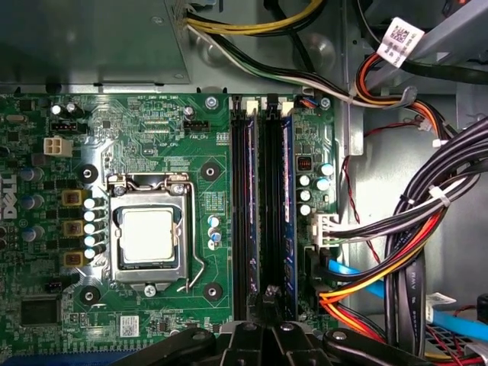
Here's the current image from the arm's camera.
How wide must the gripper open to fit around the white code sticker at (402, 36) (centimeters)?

The white code sticker at (402, 36): about 1.3 cm.

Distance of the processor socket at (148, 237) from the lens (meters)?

Depth: 0.182 m.

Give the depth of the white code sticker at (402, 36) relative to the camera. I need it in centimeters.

Its depth is about 12.3 cm.

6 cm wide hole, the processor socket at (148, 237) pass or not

yes

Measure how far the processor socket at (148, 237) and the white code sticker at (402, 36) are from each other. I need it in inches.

Straight line: 6.5 in.

